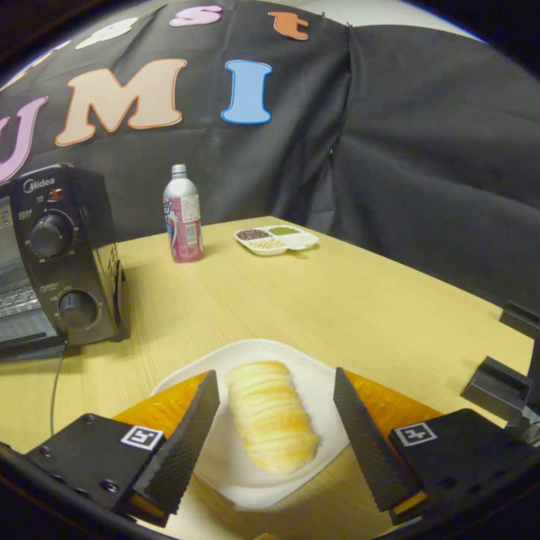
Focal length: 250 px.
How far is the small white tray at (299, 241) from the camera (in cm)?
54.8
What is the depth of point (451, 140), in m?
0.462
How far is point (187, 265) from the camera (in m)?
0.430
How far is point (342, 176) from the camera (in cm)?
83.7
